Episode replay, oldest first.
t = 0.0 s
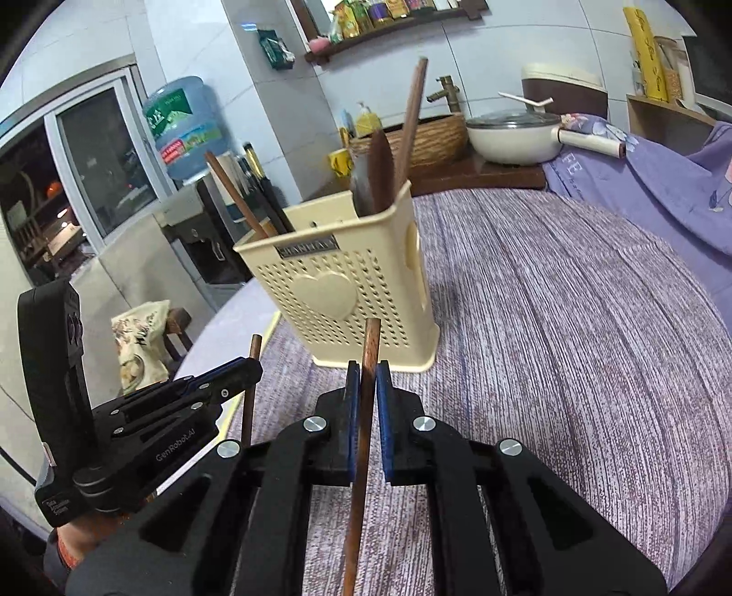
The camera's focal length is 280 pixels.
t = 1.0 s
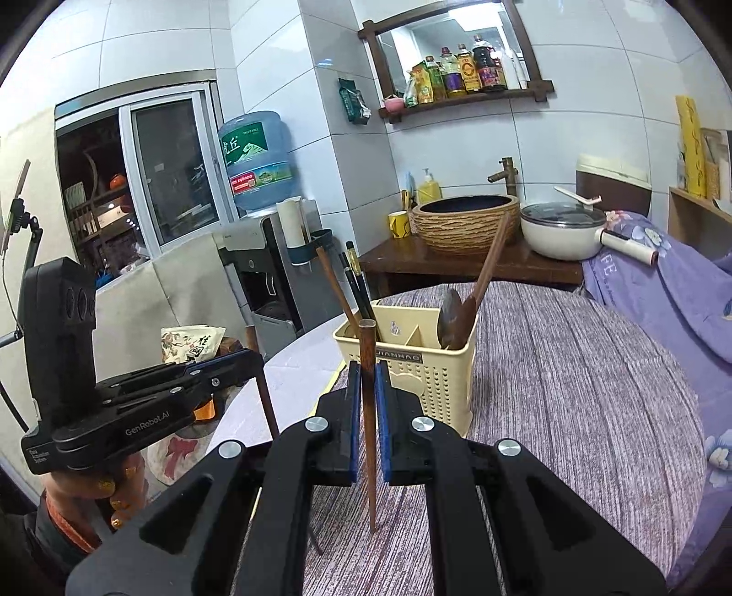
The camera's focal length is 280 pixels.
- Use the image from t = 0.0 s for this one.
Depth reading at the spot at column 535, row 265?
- 30.3 centimetres.
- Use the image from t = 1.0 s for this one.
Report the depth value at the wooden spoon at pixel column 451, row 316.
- 23.8 centimetres.
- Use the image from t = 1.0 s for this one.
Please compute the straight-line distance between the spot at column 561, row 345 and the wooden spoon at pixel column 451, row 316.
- 29.7 centimetres.
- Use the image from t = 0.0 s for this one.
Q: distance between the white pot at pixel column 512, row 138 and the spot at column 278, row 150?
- 75.2 centimetres.
